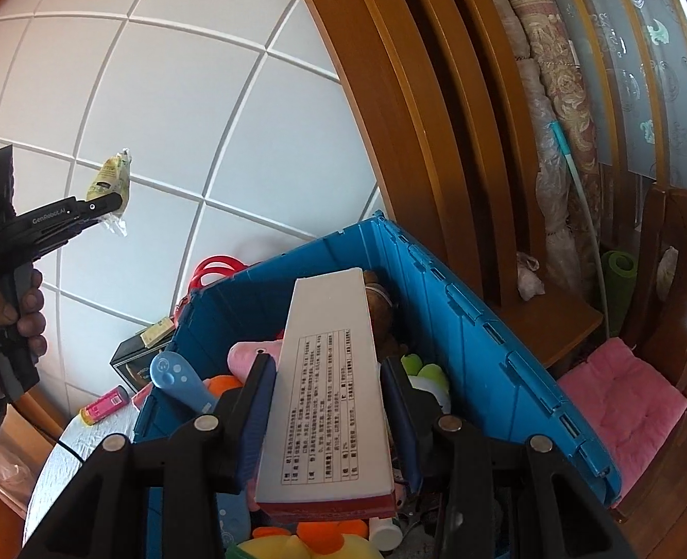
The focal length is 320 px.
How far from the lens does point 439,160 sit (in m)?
0.697

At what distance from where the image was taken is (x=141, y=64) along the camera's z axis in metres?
0.545

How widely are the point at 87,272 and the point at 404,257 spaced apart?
0.889m

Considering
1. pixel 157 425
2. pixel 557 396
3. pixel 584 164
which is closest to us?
pixel 557 396

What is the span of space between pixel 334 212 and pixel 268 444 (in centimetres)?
79.8

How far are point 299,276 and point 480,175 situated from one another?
1.775 ft

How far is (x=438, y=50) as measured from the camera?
599mm

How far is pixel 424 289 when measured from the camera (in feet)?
1.300

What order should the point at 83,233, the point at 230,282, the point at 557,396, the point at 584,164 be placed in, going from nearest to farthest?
the point at 557,396 < the point at 230,282 < the point at 83,233 < the point at 584,164

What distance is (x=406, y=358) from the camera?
43.4 cm

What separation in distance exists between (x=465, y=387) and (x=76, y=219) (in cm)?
43.6

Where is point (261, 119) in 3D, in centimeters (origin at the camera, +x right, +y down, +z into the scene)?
(-20.1, -40.0, 70.1)

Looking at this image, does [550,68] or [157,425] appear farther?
[550,68]

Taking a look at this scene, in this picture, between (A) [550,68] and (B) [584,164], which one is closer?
(A) [550,68]

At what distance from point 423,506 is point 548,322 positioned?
0.781 meters

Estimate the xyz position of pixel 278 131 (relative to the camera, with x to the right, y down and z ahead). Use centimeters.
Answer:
(-15.9, -37.2, 72.4)

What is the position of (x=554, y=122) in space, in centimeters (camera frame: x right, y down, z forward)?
(64.7, -47.1, 71.5)

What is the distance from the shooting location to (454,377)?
364 mm

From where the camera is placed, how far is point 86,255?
2.293 feet

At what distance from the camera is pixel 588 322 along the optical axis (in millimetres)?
754

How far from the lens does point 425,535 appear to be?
0.239m

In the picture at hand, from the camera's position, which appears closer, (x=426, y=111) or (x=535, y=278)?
(x=426, y=111)

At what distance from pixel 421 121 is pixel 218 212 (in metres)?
0.553
